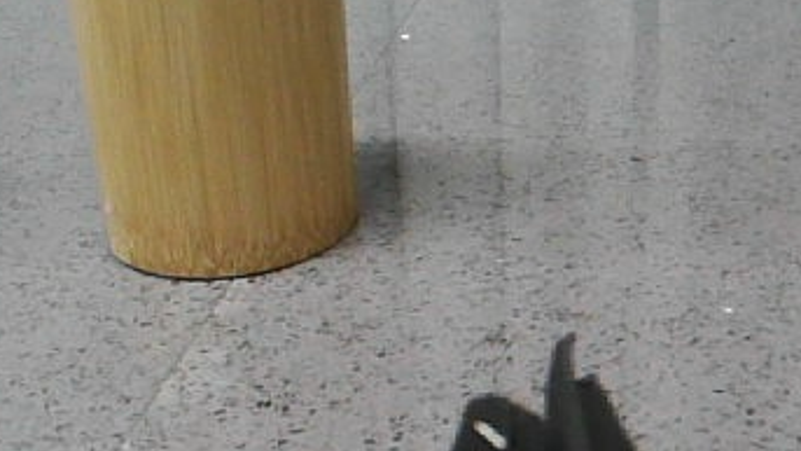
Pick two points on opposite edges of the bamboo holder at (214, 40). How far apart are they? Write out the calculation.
True span ≈ 7.5 cm
Endpoints: (80, 50), (343, 31)
Apparent span = √((343 - 80)² + (50 - 31)²) = 264 px
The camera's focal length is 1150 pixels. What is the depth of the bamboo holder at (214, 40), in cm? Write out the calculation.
Depth = focal length × true span / apparent span = 1150 × 7.5 / 264 = 32.7 cm
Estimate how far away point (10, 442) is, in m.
0.28
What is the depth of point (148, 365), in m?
0.31
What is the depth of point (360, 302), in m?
0.34
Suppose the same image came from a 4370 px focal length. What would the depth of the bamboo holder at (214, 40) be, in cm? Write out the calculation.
Depth = focal length × true span / apparent span = 4370 × 7.5 / 264 = 124.1 cm
